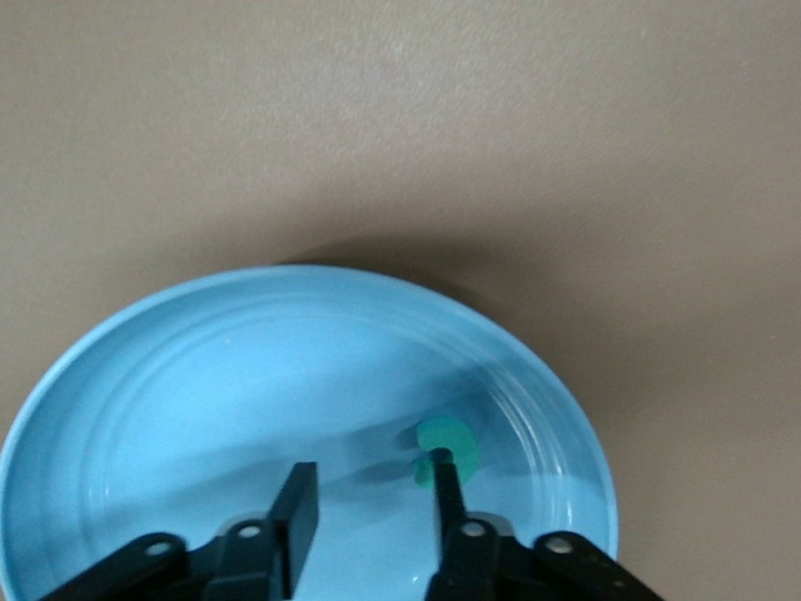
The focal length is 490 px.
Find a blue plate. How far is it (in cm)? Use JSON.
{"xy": [170, 425], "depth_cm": 16.6}
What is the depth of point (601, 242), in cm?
15.7
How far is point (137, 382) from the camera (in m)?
0.157
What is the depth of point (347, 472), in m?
0.174
